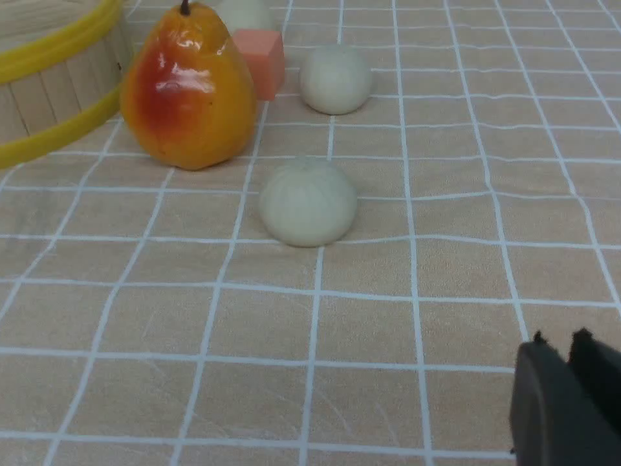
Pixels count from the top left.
Work out how far the surface at (27, 157) is from the surface at (335, 283).
A: 0.220 m
B: 0.127 m
A

Has the surface at (297, 391) got more than 0.1 m of space between it and the camera?
A: Yes
B: No
A

Determine whether the surface at (90, 244) is positioned farther from the camera than the surface at (101, 96).
A: No
B: Yes
A

camera to the surface at (259, 81) distance pls
A: 0.421 m
B: 0.203 m
C: 0.874 m
A

Camera-to-surface at (335, 283) range?
A: 0.163 m
B: 0.050 m
C: 0.293 m
D: 0.091 m
C

Checking: how far is the surface at (130, 20) from my camera right now?
A: 0.538 m
B: 0.237 m
C: 0.357 m
D: 0.157 m
A

Range to the surface at (27, 157)?
A: 0.212 m
B: 0.374 m
B

